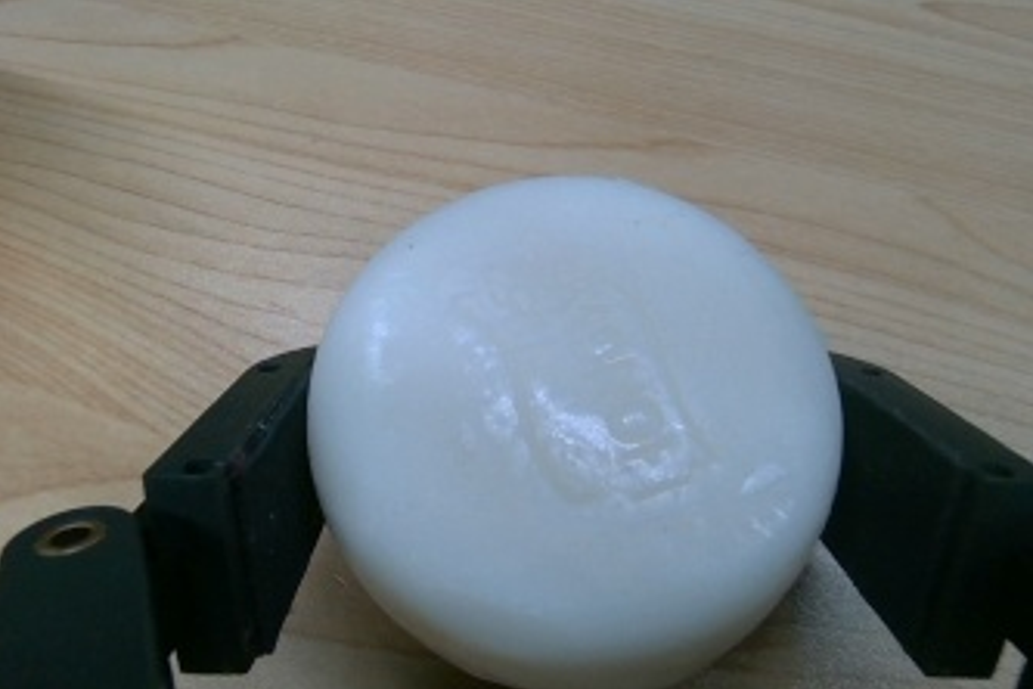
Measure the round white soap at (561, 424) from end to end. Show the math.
Actual span ≈ 5.3 cm
Opposite edges: (364, 276), (784, 591)
Span in pixels = √((784 - 364)² + (591 - 276)²) = 525 px
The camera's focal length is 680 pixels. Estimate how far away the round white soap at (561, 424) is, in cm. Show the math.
Depth = focal length · actual span / span in pixels = 680 · 5.3 / 525 = 6.9 cm
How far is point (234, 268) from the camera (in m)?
0.131
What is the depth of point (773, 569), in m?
0.061
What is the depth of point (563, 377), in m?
0.067
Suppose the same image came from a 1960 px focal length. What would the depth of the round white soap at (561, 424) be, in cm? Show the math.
Depth = focal length · actual span / span in pixels = 1960 · 5.3 / 525 = 19.8 cm
